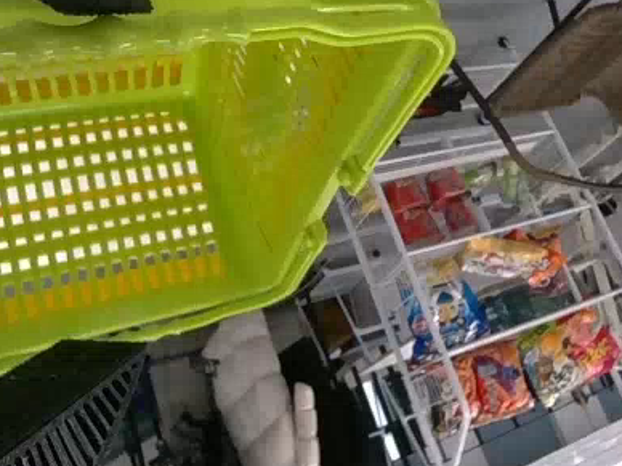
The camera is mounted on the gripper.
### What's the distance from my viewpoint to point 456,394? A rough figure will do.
154 centimetres

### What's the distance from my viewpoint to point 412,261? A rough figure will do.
173 centimetres

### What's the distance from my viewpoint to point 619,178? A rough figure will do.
367 centimetres

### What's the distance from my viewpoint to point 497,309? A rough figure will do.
225 centimetres

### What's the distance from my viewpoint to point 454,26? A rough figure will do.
193 centimetres

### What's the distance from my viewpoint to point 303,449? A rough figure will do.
335 centimetres

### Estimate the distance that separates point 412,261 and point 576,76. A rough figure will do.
67 centimetres

